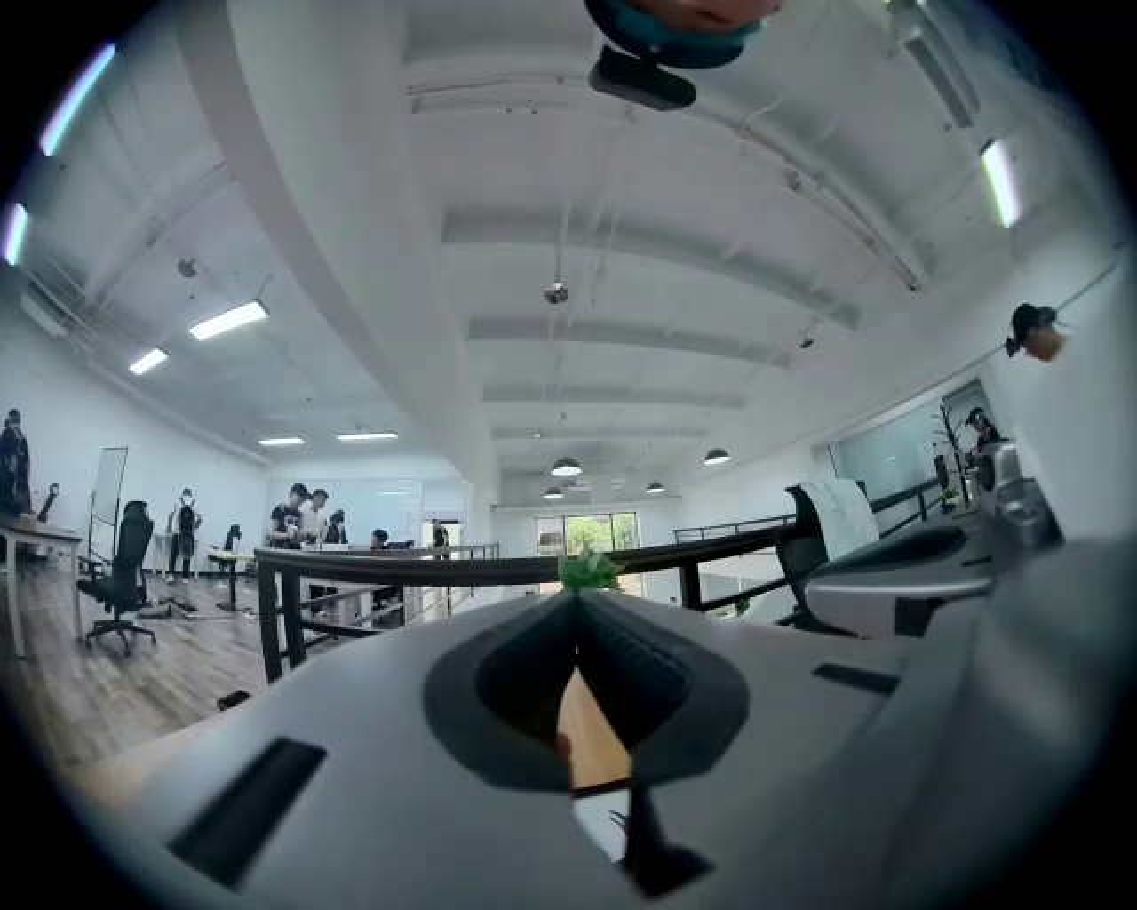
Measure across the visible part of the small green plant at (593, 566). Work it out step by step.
True size ≈ 12.7 cm
Edge pixels: (557, 570), (618, 564)
Size in pixels = √((618 − 557)² + (570 − 564)²) = 61 px
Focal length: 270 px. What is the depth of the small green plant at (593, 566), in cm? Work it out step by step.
Depth = focal length × true size ÷ size in pixels = 270 × 12.7 ÷ 61 = 56.2 cm
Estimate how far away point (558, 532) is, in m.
5.891
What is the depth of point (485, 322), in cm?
320.3
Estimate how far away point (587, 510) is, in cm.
613.6
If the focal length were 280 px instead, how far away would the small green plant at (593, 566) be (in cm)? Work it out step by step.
Depth = focal length × true size ÷ size in pixels = 280 × 12.7 ÷ 61 = 58.3 cm
